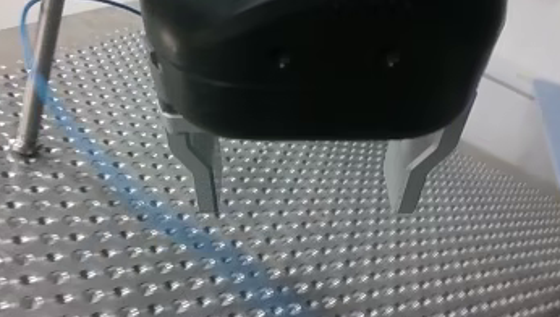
1. From this vantage point, how far off is the surface at (330, 232)?
38.3 cm
2. Am I right that the surface at (84, 12) is closer to the camera than the surface at (240, 220), or not? (yes/no)
No
3. Judge whether the surface at (450, 249) lies more than 19 cm away from the camera. (yes/no)
Yes
4. Is the surface at (54, 70) less than 50 cm from the camera? (yes/no)
Yes
5. What depth would a depth sensor at the camera report for the surface at (135, 138)?
38.3 cm
6. Checking: how far is the surface at (330, 232) from the surface at (135, 138)?
17.0 cm
7. How far do you reckon the surface at (54, 70) is from the surface at (149, 114)?
8.9 cm
8. At what distance from the camera does the surface at (149, 114) appear?
42.5 cm
